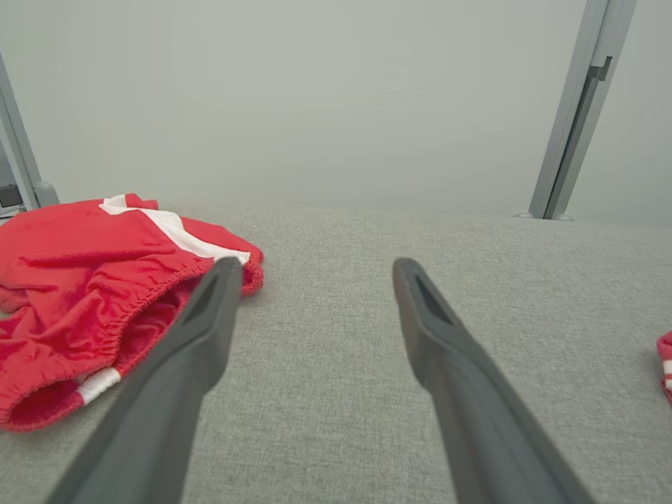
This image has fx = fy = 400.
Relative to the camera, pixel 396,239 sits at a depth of 0.365m.
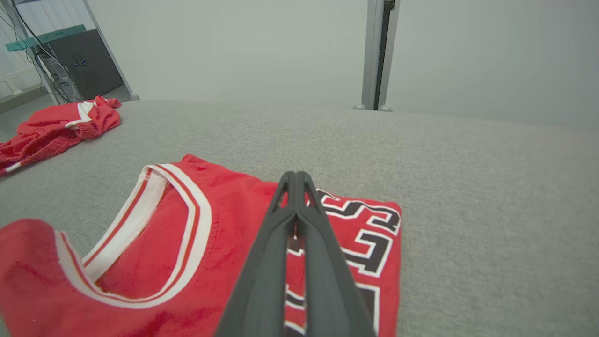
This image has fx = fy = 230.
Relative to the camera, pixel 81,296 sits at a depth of 0.111m.
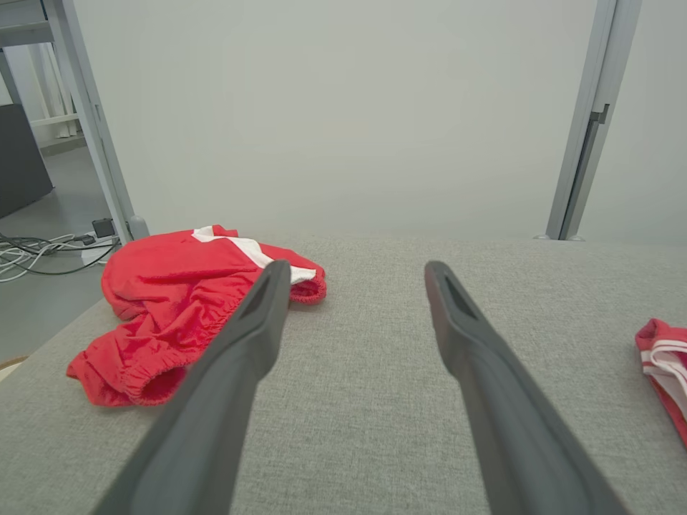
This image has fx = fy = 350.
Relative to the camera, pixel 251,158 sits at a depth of 0.762m.
